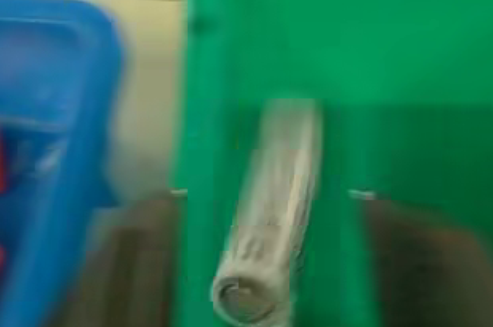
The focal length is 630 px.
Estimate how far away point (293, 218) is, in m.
0.182
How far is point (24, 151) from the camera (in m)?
0.248
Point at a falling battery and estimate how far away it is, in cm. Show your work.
Pixel: (269, 213)
Endpoints: (237, 204), (305, 220)
Apparent span = √((305 - 237)² + (220 - 204)²) = 70 px
Real span ≈ 2.1 cm
Depth = focal length × real span / apparent span = 630 × 2.1 / 70 = 18.9 cm
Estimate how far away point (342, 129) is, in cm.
22.5
